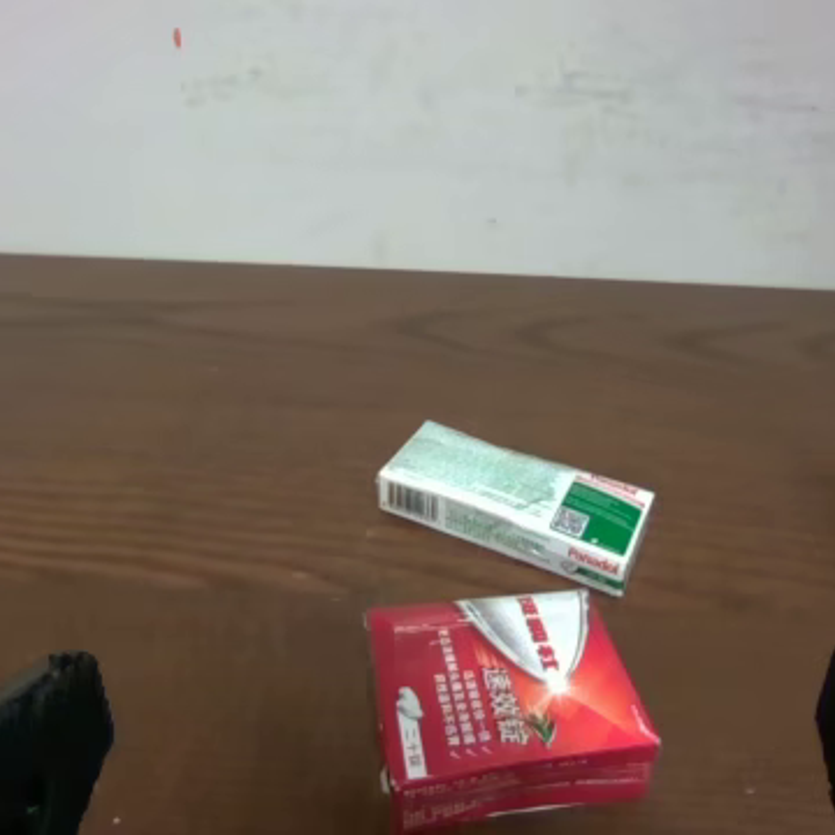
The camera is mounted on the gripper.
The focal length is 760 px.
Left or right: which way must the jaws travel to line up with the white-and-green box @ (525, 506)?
Right.
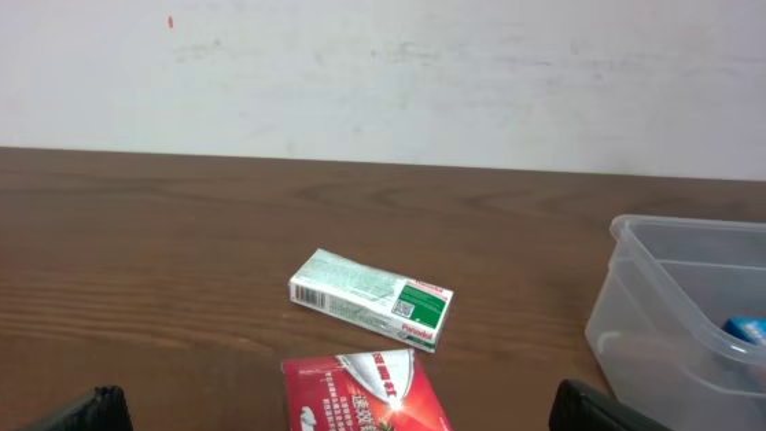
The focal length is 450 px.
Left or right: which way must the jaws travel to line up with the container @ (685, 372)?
Right.
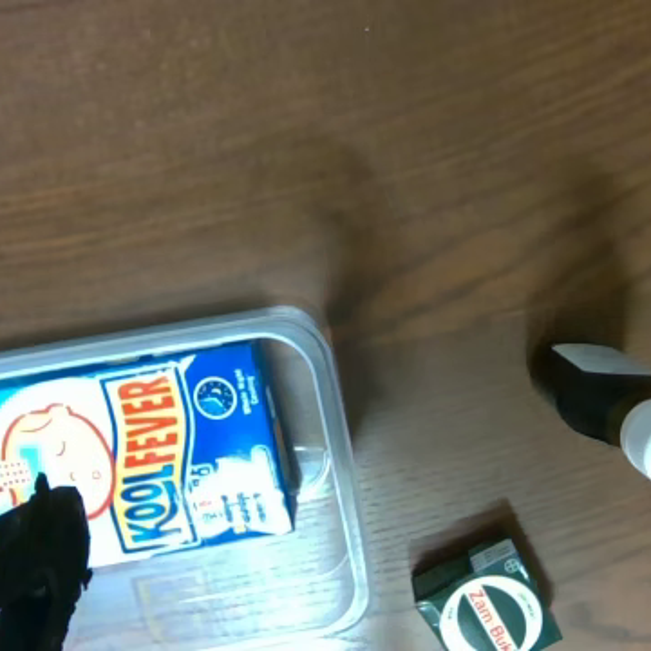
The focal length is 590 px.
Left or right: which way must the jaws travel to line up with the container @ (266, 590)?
Left.
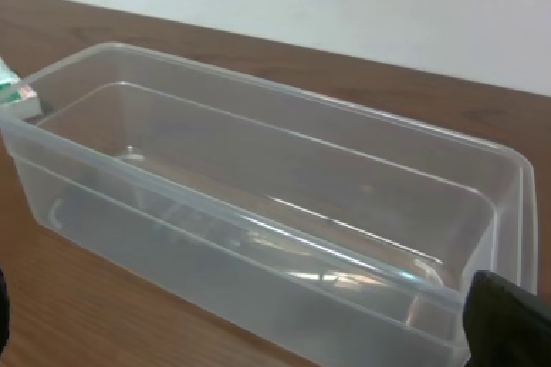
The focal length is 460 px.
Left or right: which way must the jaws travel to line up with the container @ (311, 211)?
Right.
